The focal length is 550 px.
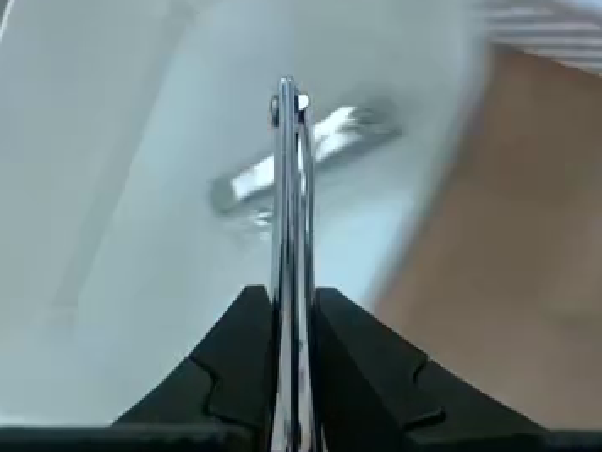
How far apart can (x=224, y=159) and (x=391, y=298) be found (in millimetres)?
86

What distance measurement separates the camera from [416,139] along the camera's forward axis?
0.195 m

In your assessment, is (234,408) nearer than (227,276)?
Yes

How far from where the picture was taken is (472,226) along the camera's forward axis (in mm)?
189

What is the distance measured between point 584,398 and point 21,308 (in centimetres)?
20.5

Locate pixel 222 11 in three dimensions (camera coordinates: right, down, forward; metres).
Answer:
(-0.031, -0.084, 0.212)

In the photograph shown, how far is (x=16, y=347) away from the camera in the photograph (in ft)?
0.697

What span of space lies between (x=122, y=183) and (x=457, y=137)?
0.138 metres

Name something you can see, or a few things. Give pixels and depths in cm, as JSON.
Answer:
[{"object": "thin sachet", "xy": [349, 134], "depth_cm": 20.4}]

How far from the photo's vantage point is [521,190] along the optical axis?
0.602 feet

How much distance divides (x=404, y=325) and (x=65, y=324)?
14.5 cm

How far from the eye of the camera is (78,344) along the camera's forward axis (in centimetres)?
23.3

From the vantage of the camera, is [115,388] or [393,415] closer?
[393,415]

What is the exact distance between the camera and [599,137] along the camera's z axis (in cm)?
17.6

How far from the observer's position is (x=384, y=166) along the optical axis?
0.199 metres

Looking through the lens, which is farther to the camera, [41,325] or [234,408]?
[41,325]

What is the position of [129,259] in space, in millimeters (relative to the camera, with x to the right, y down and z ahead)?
(-75, 15, 234)

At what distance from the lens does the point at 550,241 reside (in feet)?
0.593
